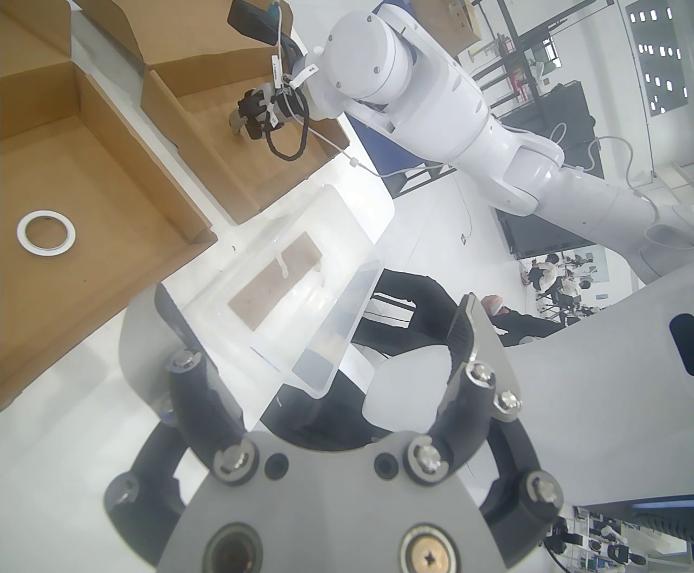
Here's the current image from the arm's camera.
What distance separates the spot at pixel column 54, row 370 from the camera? Looks like 247 millimeters.
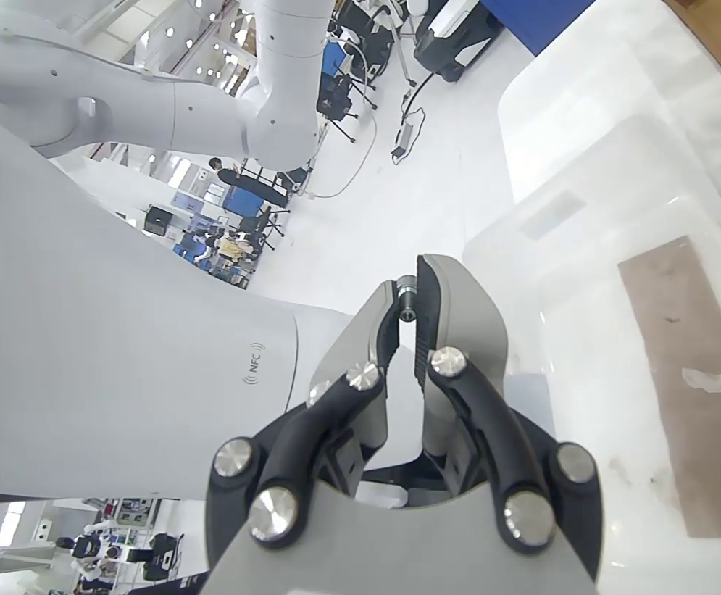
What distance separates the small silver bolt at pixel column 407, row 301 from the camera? Looks like 118 millimeters.
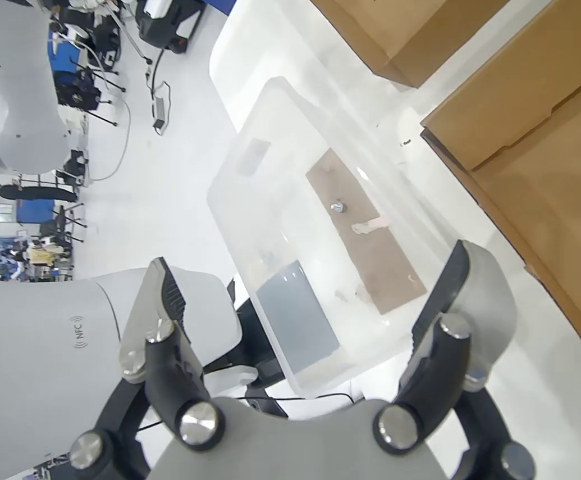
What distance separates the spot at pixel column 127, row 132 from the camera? Looks like 2970 millimeters.
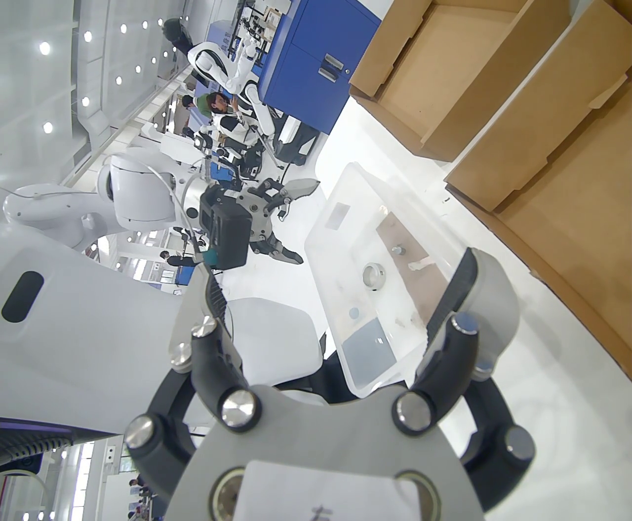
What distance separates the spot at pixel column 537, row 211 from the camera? Looks like 239 millimeters.
